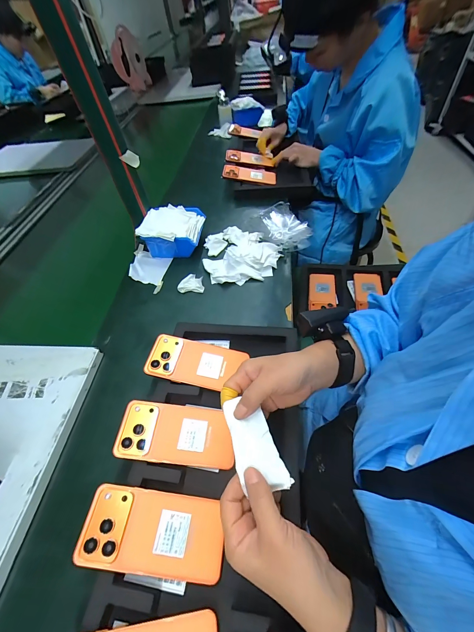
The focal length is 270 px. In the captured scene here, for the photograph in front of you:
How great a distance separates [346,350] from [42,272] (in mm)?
1597

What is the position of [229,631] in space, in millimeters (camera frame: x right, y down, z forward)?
(-8, 316, 266)

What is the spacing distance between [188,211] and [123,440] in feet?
1.714

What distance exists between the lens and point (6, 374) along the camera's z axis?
47.8 cm

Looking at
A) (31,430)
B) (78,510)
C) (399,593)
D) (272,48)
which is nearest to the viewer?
(399,593)

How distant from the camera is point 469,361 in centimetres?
22.2

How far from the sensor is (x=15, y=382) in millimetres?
465

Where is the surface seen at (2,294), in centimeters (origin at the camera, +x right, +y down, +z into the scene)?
(-118.3, -10.9, 134.2)

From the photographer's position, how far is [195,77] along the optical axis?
4.457ft

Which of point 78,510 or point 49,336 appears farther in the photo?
point 49,336

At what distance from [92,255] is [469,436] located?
1.627m

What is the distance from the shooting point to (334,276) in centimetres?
82.0

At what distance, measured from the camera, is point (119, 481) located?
35.8cm

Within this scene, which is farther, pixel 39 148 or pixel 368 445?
pixel 39 148

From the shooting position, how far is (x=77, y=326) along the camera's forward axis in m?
1.659

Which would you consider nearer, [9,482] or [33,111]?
[9,482]

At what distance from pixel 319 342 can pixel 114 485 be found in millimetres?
317

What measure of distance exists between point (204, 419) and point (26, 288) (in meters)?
1.499

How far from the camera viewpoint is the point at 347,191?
785 mm

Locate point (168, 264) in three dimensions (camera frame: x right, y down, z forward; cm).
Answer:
(-16.6, -12.4, 64.3)

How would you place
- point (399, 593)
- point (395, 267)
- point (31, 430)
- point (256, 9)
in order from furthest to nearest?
point (256, 9), point (395, 267), point (31, 430), point (399, 593)

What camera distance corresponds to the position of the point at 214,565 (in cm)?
29.7

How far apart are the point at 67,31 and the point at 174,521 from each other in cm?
70.2
